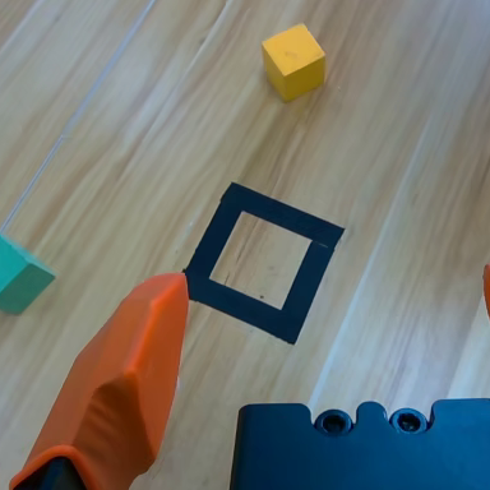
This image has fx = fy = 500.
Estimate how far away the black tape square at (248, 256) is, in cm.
40.0
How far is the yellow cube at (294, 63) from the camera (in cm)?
40.6
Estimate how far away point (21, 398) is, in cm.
36.7
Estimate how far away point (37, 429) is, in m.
0.36
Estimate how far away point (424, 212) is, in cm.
41.0
